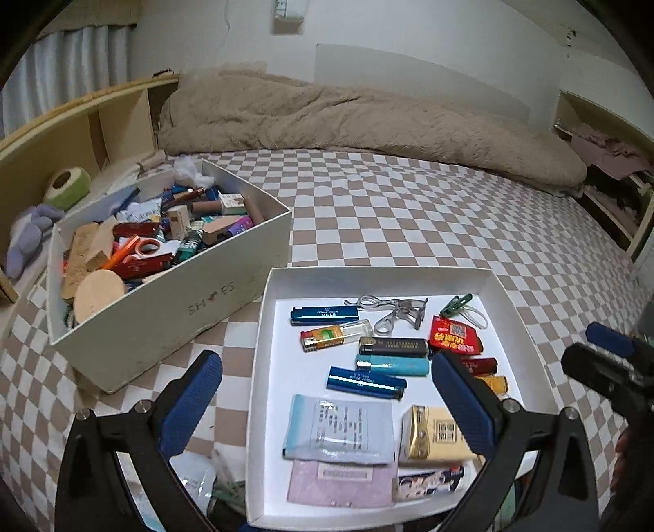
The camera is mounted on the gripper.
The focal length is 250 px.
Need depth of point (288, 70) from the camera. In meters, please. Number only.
0.756
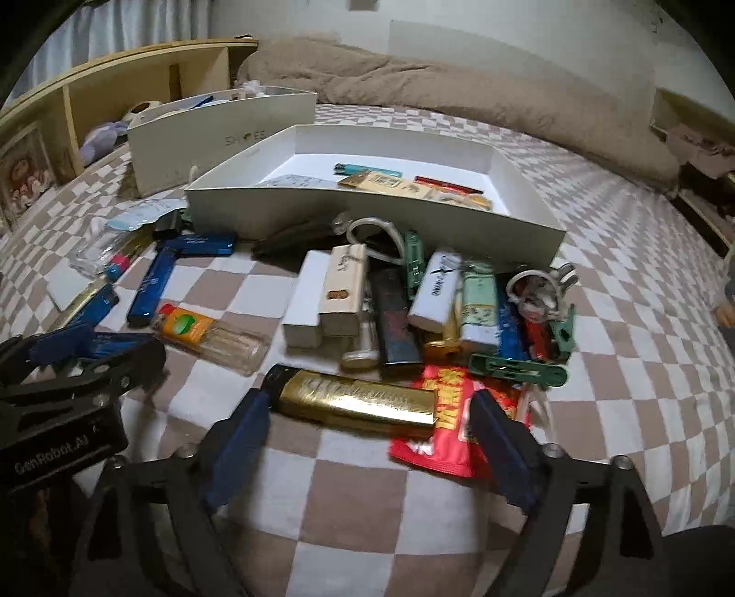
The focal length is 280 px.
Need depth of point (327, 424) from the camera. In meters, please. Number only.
0.117
